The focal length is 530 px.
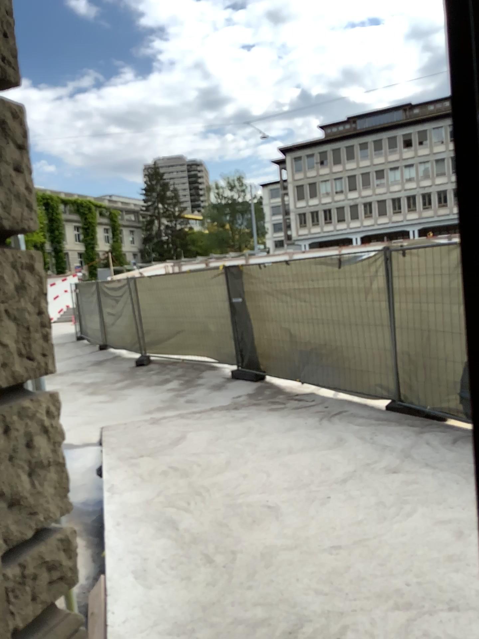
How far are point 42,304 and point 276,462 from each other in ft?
10.3

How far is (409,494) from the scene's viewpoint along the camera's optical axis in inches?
140

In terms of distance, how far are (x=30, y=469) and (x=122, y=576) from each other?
1.33 meters

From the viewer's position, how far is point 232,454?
15.8 feet

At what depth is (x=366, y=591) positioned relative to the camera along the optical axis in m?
2.44

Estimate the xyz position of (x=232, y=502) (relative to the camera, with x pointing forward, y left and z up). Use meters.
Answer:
(3.71, 0.06, -1.30)

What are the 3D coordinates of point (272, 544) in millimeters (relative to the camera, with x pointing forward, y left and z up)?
(3004, -179, -1291)

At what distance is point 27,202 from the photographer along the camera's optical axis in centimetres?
175

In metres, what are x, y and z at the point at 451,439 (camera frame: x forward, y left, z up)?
(4.79, -1.92, -1.11)

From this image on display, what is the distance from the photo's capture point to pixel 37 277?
1.82m

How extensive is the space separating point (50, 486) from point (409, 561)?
186 cm

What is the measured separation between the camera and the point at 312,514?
338 cm

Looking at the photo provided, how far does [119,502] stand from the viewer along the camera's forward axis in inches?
157

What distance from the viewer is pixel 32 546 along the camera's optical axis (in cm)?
177

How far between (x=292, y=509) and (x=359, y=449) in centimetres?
138

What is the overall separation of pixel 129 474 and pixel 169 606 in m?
2.27

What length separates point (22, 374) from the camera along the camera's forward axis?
1762 millimetres
